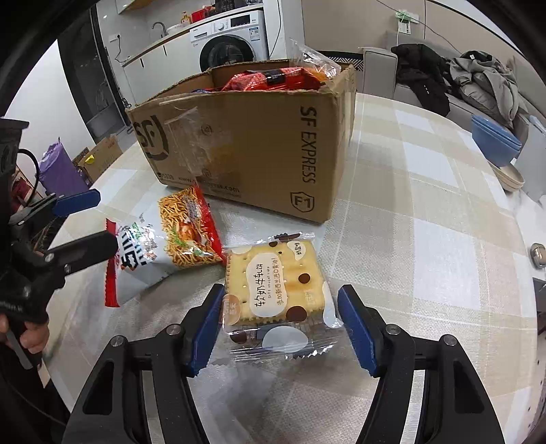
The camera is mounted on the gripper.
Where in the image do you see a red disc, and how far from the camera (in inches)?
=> I can't answer that: there isn't a red disc in the photo.
How far off is the point at x=189, y=333 from whoever took this picture? Reply in plain English.
=> The point at x=189, y=333 has a depth from the camera of 2.9in.
Could you figure out which of the point at x=279, y=415 and the point at x=418, y=233 is farther away? Reply in plain English.
=> In this photo, of the point at x=279, y=415 and the point at x=418, y=233, the more distant one is the point at x=418, y=233.
Is there a cardboard SF box in this image? Reply YES or NO.
=> YES
